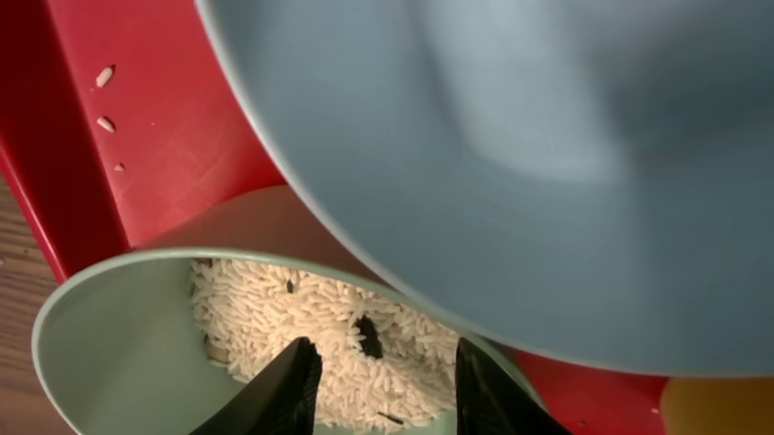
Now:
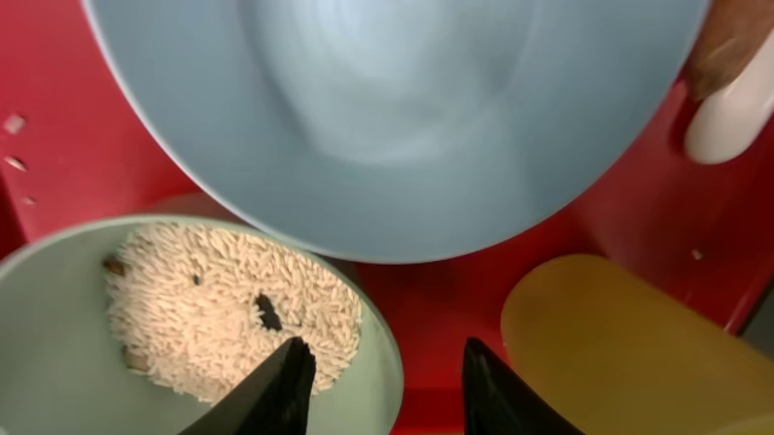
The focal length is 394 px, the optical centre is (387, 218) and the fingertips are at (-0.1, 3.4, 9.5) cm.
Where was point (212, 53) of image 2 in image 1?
out of view
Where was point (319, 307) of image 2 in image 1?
[433, 341]
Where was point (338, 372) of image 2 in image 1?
[438, 412]
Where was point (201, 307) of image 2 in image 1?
[292, 316]
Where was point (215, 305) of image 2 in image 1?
[309, 317]
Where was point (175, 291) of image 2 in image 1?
[265, 293]
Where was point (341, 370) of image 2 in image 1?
[442, 410]
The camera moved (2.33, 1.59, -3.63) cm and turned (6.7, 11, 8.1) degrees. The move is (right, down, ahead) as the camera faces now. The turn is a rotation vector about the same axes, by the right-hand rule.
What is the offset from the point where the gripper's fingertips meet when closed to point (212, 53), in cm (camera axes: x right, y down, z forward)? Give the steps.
Match in image 1: out of view, so can't triangulate
Depth by eye ≈ 10.2 cm
Right of the camera = (x - centre x) × depth / focal length = (212 - 387) × 10.2 / 394 = -4.5 cm
Down from the camera = (y - centre y) × depth / focal length = (53 - 218) × 10.2 / 394 = -4.3 cm
From the fingertips = (right, down, depth) - fingertips = (-4.5, -4.3, 10.2) - (-0.1, 3.4, 9.5) = (-4.4, -7.7, 0.7) cm
Between the fingers? no
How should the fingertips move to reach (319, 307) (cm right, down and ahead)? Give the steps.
Match in image 1: (433, 341)
Lens distortion: small
Without the rotation = (433, 341) rotated by (-6.7, -11, -8.1) degrees = (378, 390)
Parallax in y = 390 - 307 = 83 px
Pixels from centre = 390 - 218 = 172 px
Depth = (focal length × move down - pixels from centre × move ahead) / parallax = (394 × 1.59 - 172 × (-3.63)) / 83 = (626.46 - (-624.36)) / 83 = 1250.82 / 83 = 15.1 cm
Right of the camera = (x - centre x) × depth / focal length = (319 - 387) × 15.1 / 394 = -2.6 cm
Down from the camera = (y - centre y) × depth / focal length = (307 - 218) × 15.1 / 394 = 3.4 cm
From the fingertips = (right, down, depth) - fingertips = (-2.6, 3.4, 15.1) - (-0.1, 3.4, 9.5) = (-2.5, 0.0, 5.6) cm
Between the fingers? no
